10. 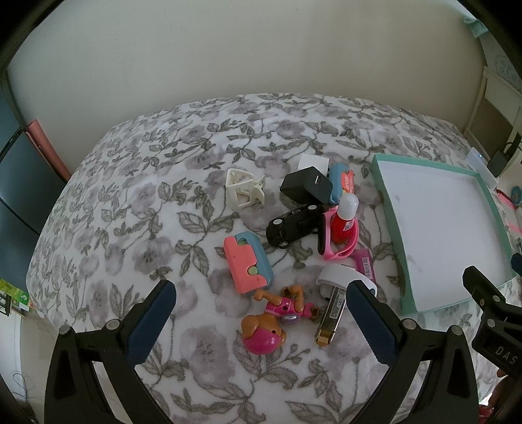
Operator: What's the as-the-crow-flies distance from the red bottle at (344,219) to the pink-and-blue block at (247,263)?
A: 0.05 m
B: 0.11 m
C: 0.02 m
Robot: B
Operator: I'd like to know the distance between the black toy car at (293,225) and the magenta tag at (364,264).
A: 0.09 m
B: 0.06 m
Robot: A
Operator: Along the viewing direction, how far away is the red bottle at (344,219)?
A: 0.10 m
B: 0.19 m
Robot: B
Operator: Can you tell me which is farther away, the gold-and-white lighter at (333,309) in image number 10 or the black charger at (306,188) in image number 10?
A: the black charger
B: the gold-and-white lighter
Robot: A
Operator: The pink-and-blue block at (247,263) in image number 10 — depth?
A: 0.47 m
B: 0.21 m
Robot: B
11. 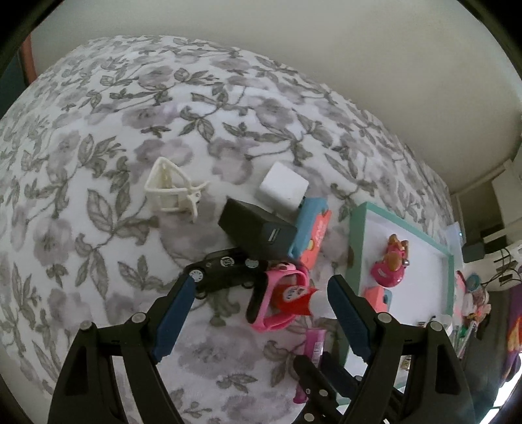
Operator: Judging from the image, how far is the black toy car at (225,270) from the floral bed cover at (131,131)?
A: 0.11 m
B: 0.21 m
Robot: B
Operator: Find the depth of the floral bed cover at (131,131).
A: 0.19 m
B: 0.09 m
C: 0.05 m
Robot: A
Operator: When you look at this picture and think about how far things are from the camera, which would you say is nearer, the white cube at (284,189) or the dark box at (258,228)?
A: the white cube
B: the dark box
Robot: B
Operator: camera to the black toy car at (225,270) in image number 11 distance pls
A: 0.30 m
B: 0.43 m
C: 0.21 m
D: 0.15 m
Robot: D
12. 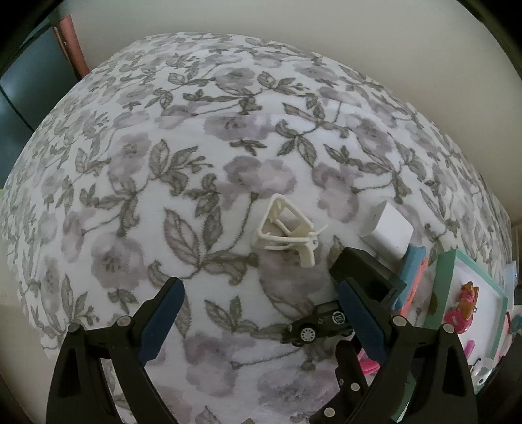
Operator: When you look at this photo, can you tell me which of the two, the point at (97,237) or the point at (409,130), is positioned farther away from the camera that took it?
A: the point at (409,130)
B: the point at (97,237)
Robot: A
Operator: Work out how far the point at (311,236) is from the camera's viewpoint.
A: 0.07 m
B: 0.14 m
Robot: B
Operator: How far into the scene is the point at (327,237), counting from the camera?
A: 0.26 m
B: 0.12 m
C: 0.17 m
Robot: C
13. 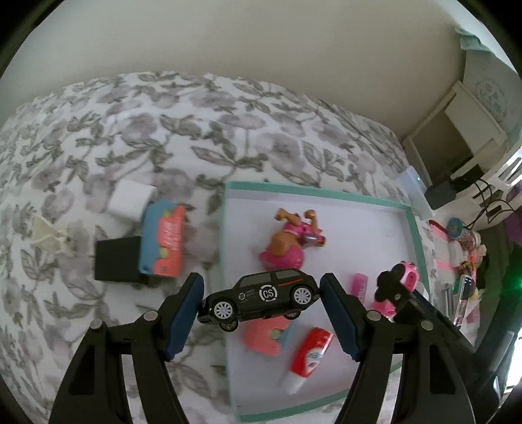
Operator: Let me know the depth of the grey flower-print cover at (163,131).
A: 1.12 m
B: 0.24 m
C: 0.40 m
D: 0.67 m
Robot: B
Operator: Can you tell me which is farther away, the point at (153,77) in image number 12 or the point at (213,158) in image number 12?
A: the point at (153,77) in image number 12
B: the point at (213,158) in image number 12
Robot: A
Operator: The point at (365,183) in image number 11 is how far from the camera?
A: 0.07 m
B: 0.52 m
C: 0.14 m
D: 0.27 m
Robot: D
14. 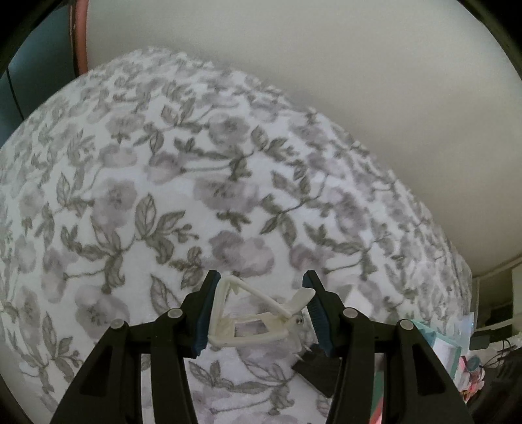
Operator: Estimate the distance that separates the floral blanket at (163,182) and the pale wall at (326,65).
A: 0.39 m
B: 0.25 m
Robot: A
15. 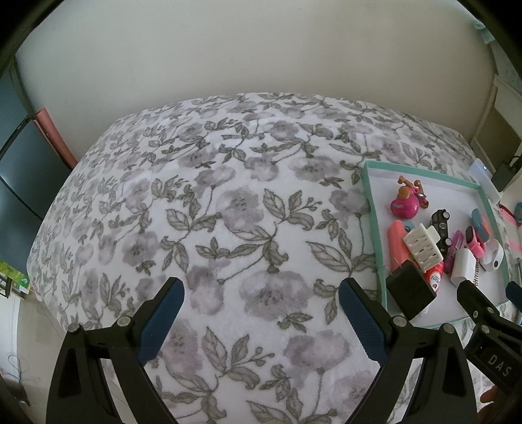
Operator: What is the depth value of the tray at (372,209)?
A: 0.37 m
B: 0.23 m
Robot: B
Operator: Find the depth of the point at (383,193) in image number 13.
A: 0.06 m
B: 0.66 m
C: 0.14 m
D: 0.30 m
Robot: D
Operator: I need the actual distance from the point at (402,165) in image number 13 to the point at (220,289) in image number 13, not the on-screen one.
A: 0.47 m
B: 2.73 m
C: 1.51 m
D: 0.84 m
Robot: A
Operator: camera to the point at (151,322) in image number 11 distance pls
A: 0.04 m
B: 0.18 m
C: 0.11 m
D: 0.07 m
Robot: D
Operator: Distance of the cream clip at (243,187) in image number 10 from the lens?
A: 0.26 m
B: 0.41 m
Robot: A
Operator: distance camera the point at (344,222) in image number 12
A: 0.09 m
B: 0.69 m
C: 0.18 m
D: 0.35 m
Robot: C
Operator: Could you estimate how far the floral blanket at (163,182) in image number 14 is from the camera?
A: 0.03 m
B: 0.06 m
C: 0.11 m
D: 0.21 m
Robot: D
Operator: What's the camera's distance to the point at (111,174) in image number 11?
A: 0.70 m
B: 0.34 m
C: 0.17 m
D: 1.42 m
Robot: C
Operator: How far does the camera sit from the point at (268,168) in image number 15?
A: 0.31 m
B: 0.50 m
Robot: A
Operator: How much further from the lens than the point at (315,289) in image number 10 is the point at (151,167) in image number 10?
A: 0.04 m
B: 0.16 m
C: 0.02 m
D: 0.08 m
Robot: B
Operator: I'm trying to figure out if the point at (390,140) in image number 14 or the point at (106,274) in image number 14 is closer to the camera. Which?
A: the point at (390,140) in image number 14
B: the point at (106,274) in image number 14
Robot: B
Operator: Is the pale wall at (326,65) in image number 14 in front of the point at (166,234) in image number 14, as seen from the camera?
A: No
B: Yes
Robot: A
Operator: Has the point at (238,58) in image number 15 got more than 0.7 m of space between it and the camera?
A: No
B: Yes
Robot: A
